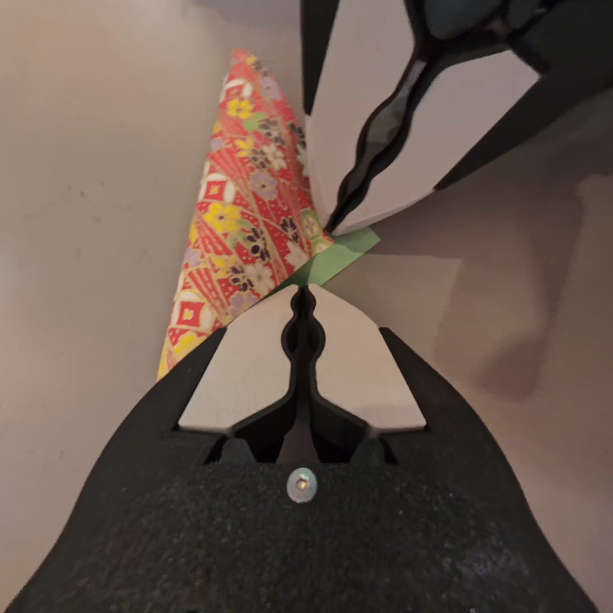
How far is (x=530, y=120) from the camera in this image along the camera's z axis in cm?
8.1

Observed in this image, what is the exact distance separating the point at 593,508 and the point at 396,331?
118 millimetres

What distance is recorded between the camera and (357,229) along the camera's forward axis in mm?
140

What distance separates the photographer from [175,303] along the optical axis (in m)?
0.103

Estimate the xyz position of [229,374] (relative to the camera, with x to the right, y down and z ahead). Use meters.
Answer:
(-0.023, 0.020, 0.077)

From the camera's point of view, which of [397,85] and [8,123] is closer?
[397,85]

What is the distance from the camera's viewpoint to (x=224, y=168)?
0.114m

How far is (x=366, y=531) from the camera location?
0.043 m

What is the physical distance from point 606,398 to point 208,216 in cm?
20.7

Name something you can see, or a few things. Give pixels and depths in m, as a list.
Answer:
- paper (245, 212): 0.115 m

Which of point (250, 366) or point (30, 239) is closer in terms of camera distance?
point (250, 366)

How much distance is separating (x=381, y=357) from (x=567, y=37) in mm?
99

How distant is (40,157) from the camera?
175mm

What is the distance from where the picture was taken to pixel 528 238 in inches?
5.57

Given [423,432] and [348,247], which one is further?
[348,247]

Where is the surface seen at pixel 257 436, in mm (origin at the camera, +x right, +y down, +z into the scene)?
(-13, 34, 67)

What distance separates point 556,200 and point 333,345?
0.523ft

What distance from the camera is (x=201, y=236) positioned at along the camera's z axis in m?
0.108
